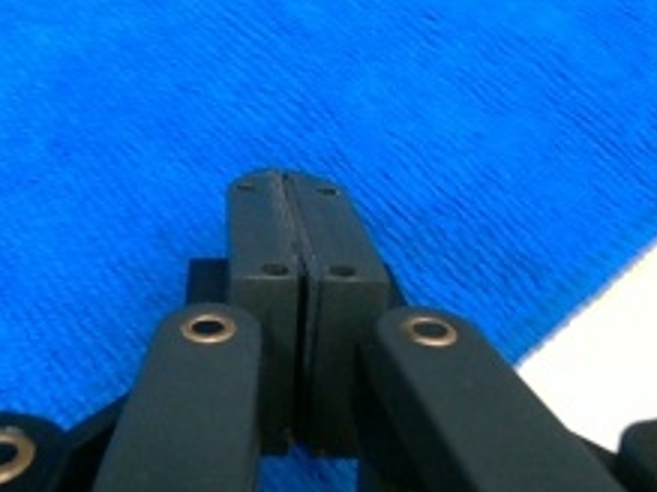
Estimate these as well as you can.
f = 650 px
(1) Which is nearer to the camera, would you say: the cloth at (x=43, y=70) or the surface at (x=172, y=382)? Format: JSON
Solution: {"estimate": "surface at (x=172, y=382)"}
